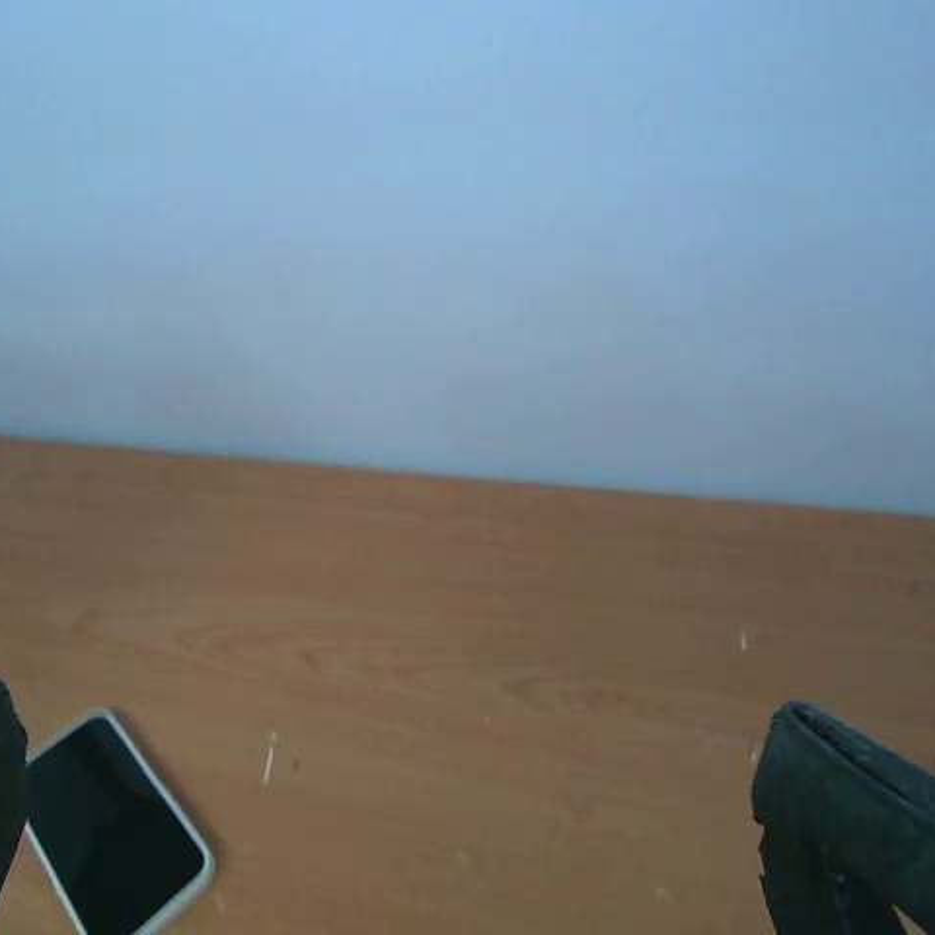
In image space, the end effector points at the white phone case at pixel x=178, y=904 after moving down.
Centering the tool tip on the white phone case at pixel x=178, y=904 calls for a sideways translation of 12 cm left.
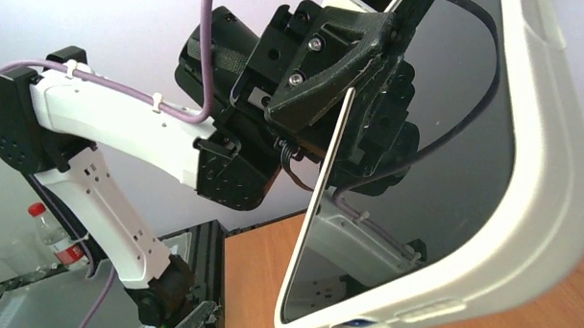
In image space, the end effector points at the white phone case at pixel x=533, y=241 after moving up.
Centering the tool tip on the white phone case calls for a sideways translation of 3 cm right.
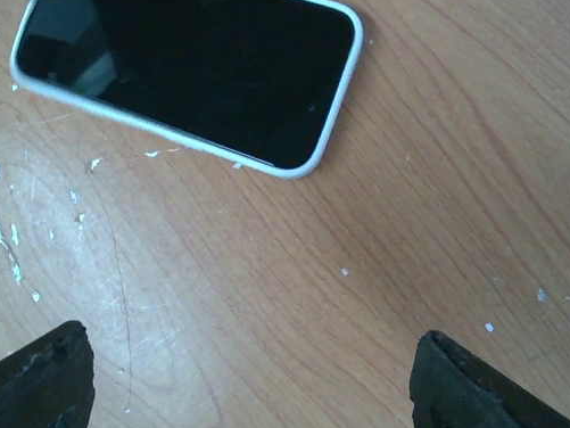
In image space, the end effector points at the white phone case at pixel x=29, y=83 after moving up.
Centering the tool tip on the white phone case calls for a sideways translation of 11 cm left.
